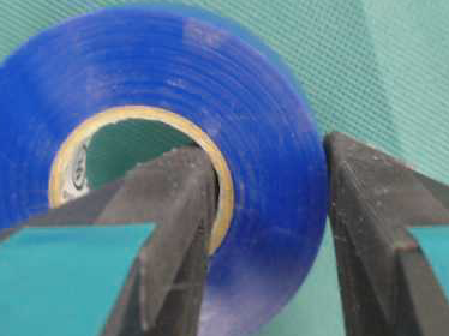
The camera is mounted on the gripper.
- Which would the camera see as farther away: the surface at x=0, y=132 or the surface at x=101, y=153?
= surface at x=101, y=153
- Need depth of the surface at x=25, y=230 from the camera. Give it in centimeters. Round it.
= 11
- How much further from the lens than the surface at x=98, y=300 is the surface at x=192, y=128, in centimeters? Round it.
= 5
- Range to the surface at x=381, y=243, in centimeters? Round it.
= 11
